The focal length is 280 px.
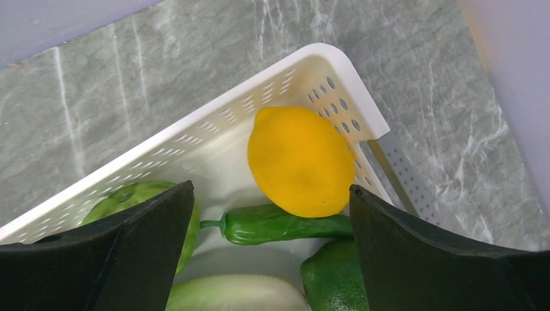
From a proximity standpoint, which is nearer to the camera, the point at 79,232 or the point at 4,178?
the point at 79,232

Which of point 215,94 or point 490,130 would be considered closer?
point 215,94

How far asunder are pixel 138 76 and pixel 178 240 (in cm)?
15.3

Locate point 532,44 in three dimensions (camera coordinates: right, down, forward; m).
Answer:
(0.211, -0.092, 0.232)

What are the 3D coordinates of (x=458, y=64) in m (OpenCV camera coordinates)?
(0.160, -0.080, 0.249)

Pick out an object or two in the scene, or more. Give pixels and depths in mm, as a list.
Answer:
- slim green chili [279, 225]: 208 mm
- white slotted basket [337, 71]: 155 mm
- yellow lemon [301, 162]: 179 mm

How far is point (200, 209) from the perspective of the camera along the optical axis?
0.223m

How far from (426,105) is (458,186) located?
7.9cm

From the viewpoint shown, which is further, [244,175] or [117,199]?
[244,175]

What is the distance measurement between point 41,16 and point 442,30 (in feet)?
1.031

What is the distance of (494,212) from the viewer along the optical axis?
258 mm

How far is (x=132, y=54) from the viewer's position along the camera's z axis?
8.76 inches

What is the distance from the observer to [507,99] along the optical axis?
0.848 feet

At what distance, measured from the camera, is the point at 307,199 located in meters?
0.186

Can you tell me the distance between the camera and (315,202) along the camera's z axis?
0.187m

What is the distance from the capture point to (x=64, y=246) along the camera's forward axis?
0.065 metres

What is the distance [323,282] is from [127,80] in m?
0.212

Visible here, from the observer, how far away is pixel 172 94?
0.744 feet
